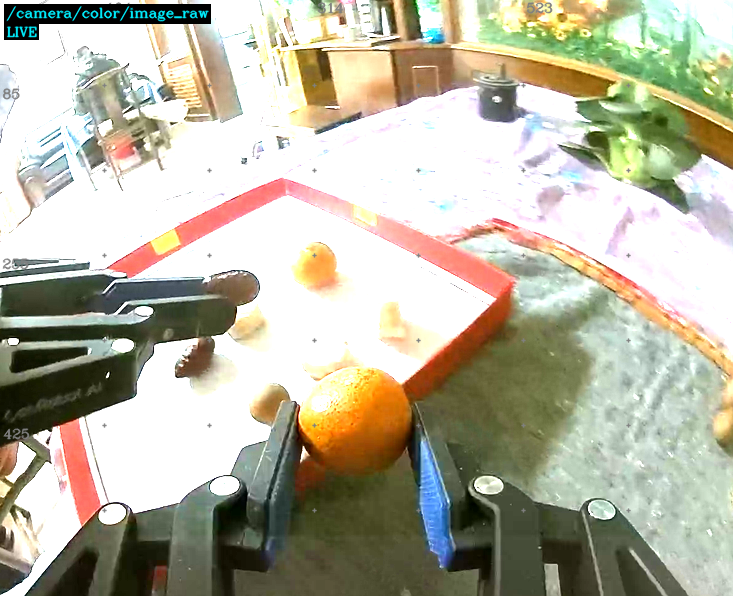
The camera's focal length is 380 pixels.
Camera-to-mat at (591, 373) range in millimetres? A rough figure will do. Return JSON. {"result_mm": 195}
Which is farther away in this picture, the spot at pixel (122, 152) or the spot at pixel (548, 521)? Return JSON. {"result": "spot at pixel (122, 152)"}
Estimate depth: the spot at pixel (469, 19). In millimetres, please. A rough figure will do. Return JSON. {"result_mm": 1176}
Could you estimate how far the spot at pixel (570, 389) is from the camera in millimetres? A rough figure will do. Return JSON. {"result_mm": 190}
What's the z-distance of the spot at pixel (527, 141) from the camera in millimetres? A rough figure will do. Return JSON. {"result_mm": 434}
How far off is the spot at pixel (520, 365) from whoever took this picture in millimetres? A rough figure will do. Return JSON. {"result_mm": 205}
